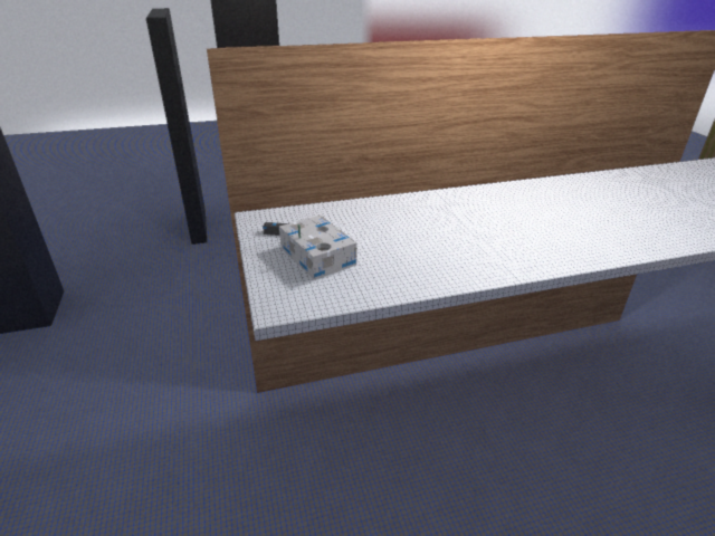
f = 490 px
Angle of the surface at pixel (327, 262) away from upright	0 degrees
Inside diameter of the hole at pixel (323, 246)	34 mm
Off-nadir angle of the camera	57 degrees
